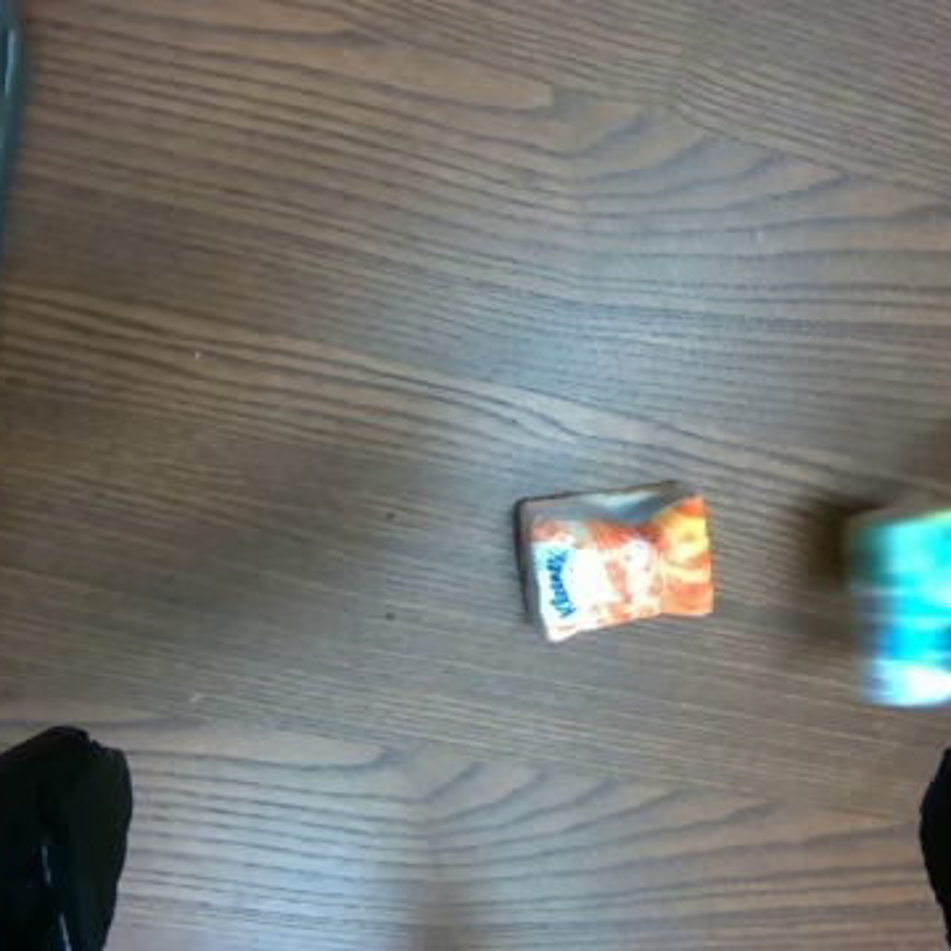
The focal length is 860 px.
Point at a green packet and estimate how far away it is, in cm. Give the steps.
Pixel: (931, 556)
Opposite edges: (933, 508), (933, 704)
Size in pixels = 704 − 508 = 196 px
Real size ≈ 7.6 cm
Distance from the camera = focal length × real size ÷ size in pixels = 860 × 7.6 ÷ 196 = 33.3 cm
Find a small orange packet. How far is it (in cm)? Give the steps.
Pixel: (614, 545)
Opposite edges: (524, 573), (708, 547)
Size in pixels = √((708 − 524)² + (573 − 547)²) = 186 px
Real size ≈ 7.4 cm
Distance from the camera = focal length × real size ÷ size in pixels = 860 × 7.4 ÷ 186 = 34.2 cm
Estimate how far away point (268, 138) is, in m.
0.332
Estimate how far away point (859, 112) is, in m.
0.365
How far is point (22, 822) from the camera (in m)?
0.081
